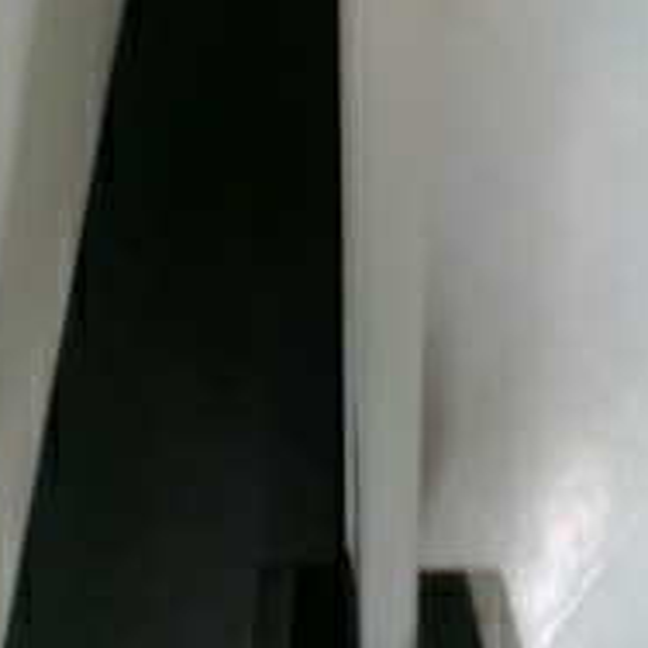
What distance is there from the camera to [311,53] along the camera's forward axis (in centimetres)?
8.2

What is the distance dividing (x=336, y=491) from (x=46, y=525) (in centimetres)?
5.2

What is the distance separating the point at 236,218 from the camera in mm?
88

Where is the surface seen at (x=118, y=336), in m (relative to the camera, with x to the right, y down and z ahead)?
(-0.034, 0.001, 0.092)

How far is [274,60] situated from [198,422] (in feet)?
0.123

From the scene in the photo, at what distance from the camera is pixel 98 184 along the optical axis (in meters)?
0.087

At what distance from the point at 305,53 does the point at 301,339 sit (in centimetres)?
2.7

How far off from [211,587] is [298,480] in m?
0.020

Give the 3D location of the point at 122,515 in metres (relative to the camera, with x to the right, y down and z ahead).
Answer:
(-0.036, 0.019, 0.099)

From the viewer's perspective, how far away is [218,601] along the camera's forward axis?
0.104m

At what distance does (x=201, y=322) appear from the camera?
92 millimetres

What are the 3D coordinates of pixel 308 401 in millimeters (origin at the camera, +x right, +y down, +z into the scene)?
(-3, 8, 95)

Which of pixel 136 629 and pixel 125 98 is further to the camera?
pixel 136 629

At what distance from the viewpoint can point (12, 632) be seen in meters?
0.104

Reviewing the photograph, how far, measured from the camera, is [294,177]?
0.087m

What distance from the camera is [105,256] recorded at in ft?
0.292

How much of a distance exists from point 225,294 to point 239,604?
3.5 cm

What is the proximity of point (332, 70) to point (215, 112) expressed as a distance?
0.019 m

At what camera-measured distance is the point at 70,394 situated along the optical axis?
9.4cm
